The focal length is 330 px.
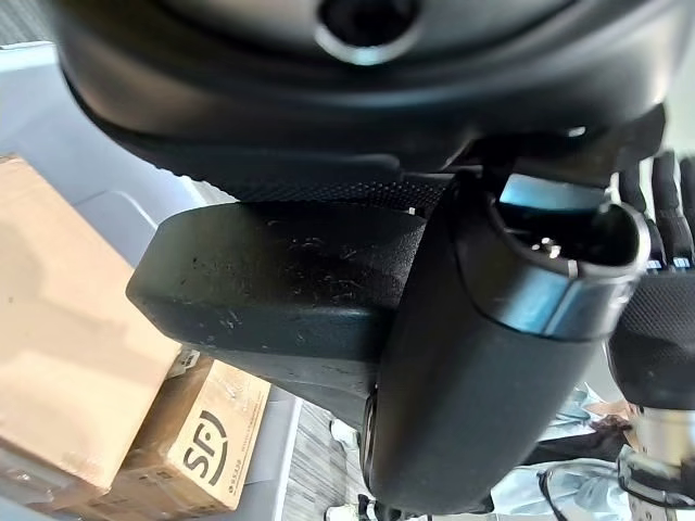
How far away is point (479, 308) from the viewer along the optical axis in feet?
0.23

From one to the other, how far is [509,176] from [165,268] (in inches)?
4.02

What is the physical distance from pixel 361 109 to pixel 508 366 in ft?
0.20

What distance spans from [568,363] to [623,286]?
0.064 ft

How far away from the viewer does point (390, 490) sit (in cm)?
10.2

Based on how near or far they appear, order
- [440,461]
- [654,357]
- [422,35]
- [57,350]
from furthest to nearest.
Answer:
[57,350] → [654,357] → [440,461] → [422,35]

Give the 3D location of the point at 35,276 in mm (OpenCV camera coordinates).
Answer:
(-320, 3, 318)

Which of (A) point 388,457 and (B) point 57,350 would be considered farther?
(B) point 57,350

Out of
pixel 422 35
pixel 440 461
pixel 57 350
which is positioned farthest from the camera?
pixel 57 350

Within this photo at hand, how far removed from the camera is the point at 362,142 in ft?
0.21

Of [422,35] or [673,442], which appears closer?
[422,35]

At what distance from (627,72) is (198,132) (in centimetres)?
7.8

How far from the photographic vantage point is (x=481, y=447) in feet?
0.29

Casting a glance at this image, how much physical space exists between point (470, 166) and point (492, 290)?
27 millimetres

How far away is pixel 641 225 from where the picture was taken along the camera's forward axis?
0.06 metres

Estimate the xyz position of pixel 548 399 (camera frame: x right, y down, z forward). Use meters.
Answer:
(0.044, 0.030, 0.077)

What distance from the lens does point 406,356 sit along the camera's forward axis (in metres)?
0.09

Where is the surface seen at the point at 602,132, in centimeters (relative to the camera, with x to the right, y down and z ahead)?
(4.5, -2.6, 6.1)

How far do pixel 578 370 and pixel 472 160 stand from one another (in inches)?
2.06

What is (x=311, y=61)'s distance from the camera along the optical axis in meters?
0.06

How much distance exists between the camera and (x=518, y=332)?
0.07 meters

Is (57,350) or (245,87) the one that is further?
(57,350)

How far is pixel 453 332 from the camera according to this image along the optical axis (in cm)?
7.6
